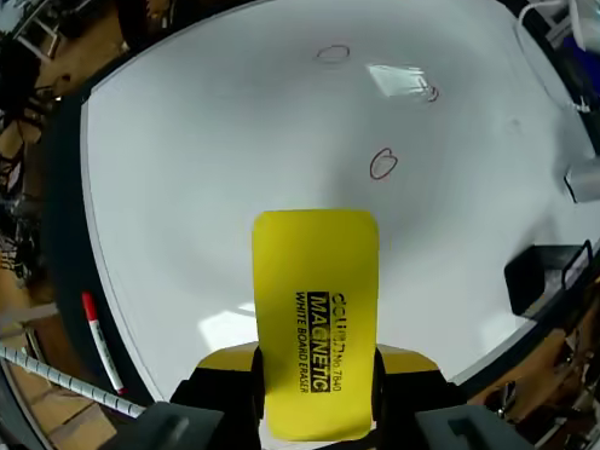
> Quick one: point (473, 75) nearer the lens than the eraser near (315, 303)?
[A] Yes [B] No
B
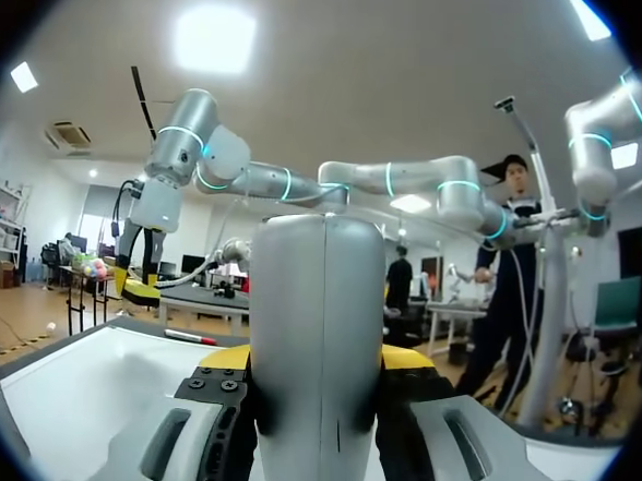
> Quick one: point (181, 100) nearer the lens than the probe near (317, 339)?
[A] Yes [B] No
B
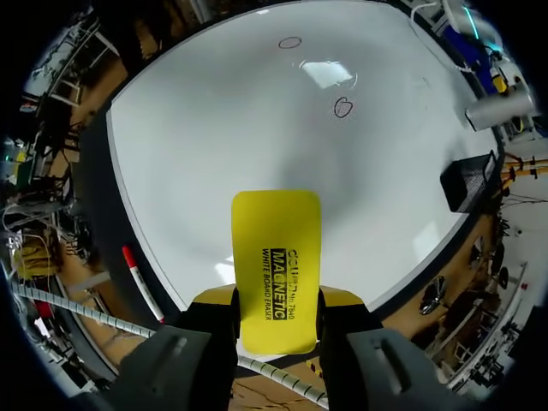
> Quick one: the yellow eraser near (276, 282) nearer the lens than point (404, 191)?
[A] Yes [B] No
A
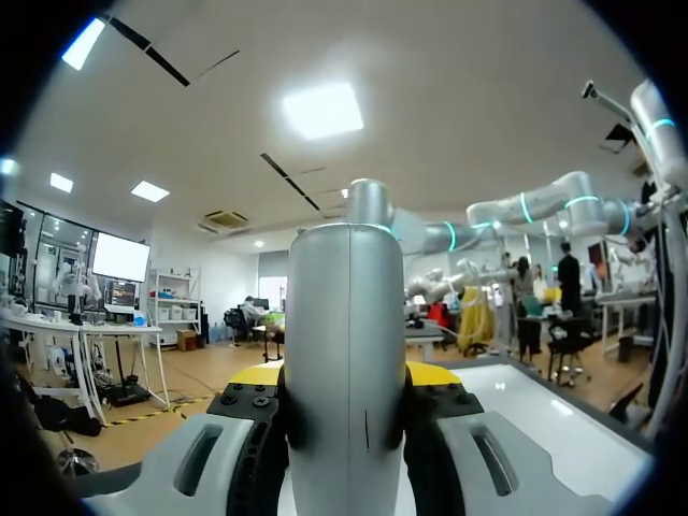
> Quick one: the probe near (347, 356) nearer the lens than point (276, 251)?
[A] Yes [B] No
A
